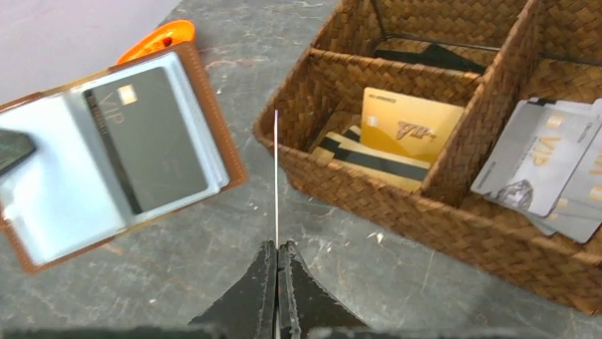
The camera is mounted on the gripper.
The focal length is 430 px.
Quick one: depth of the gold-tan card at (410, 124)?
0.342 metres
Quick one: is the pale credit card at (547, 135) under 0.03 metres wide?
no
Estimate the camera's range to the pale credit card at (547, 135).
0.312 metres
